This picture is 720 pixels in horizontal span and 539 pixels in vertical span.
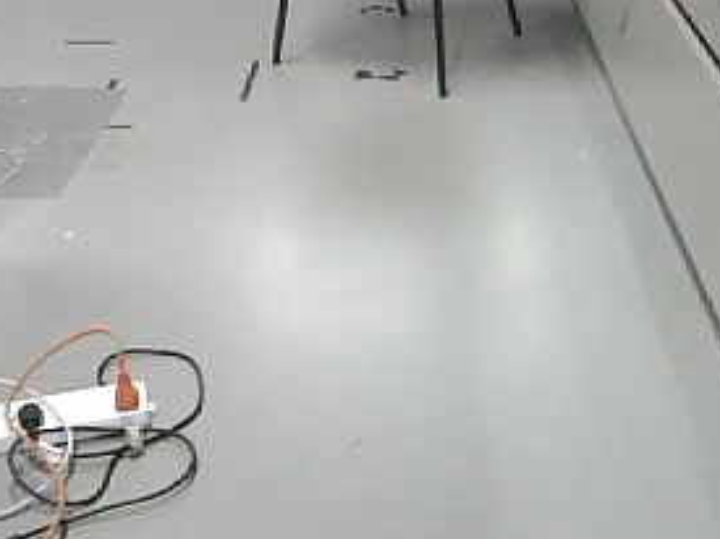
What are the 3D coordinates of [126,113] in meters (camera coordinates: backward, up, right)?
(-2.898, 0.339, -0.508)

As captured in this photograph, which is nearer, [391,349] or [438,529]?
[438,529]

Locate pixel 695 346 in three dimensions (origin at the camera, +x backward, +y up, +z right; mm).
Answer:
(-1948, -118, 511)

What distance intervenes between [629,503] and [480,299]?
568 millimetres

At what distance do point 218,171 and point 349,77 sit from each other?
1.960ft

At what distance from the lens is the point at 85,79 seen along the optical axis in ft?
10.189

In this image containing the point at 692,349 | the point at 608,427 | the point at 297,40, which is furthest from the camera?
the point at 297,40

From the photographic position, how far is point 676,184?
2.176 m

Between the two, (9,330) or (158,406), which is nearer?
(158,406)

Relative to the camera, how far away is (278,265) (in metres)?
2.230

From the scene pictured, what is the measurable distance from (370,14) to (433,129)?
0.862m

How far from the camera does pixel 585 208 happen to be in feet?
7.897

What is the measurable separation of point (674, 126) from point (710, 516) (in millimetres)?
821

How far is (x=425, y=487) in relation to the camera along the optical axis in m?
1.657

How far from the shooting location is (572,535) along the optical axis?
1.558 metres

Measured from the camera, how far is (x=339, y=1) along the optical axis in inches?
143.14

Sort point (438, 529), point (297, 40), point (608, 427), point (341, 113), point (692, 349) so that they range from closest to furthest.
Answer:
point (438, 529)
point (608, 427)
point (692, 349)
point (341, 113)
point (297, 40)

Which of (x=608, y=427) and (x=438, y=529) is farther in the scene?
(x=608, y=427)

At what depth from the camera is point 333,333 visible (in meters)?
2.018

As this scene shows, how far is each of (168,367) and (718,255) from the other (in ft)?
2.721

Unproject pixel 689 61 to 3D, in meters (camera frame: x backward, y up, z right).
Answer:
(-2.025, 0.328, 0.519)

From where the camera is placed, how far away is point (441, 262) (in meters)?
2.225

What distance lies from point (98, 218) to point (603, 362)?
3.301 feet
